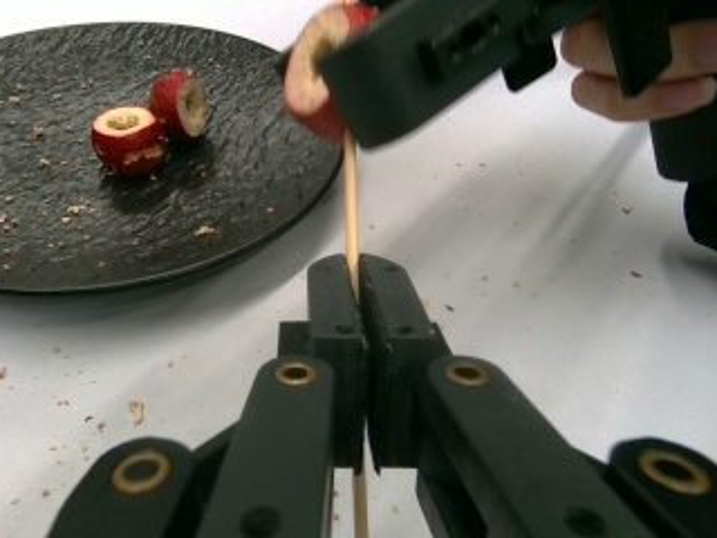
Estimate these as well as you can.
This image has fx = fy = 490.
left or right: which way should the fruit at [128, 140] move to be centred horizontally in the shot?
right
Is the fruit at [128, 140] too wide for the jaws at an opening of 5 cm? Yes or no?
no
